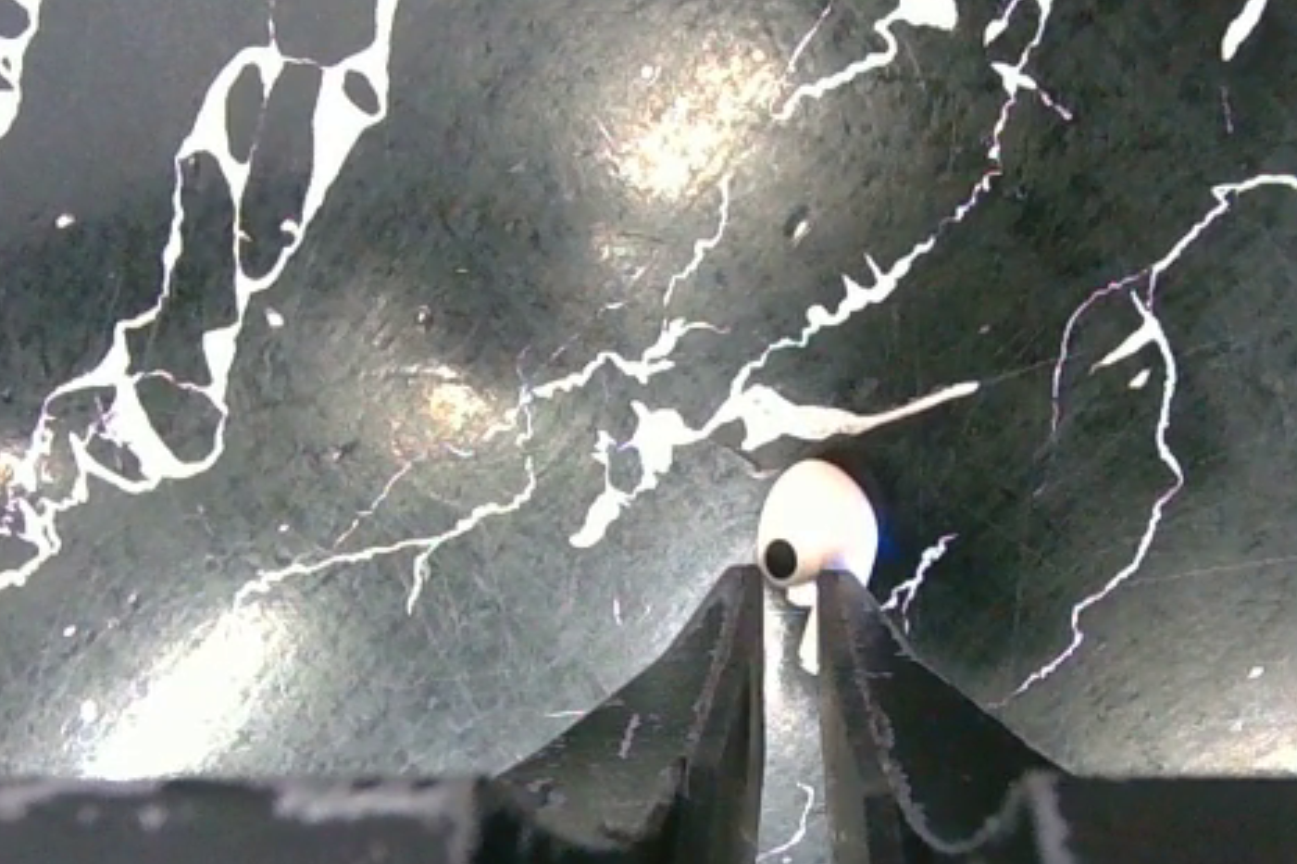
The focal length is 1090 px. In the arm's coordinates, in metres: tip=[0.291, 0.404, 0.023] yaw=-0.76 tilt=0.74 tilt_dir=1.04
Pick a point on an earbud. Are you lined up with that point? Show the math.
Earbud: at (817, 523)
Spot straight below the gripper: (785, 590)
Gap right in the image ≈ 0.004 m
Gap up in the image ≈ 0.010 m
Image right, in the arm's axes = (cos(yaw), sin(yaw)) = (cos(-0.76), sin(-0.76)) = (0.725, -0.689)
Image up, in the arm's axes = (-sin(yaw), cos(yaw)) = (0.689, 0.725)
Move = gap right × image right + gap up × image up = 0.004 × (0.725, -0.689) + 0.010 × (0.689, 0.725) = (0.010, 0.004) m
Target = tip + move = (0.291, 0.404) + (0.010, 0.004) = (0.301, 0.408) m
Distance to move = √(0.010² + 0.004²) = 0.011 m
Lined up (within 0.02 m)? 0.011 < 0.02, so yes
